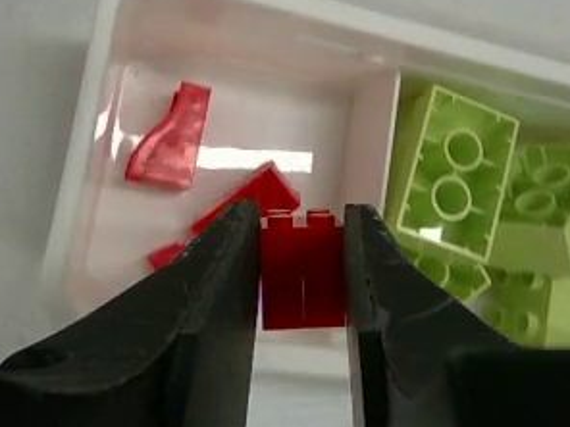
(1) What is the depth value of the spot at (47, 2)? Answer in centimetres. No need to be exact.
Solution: 24 centimetres.
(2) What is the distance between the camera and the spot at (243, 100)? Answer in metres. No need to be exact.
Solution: 0.25 metres.
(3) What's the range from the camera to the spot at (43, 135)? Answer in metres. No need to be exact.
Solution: 0.24 metres.
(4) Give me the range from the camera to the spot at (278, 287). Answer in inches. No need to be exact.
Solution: 6 inches.
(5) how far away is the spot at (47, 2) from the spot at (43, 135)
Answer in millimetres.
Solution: 43 millimetres.
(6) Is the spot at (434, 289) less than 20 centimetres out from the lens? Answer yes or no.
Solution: Yes.
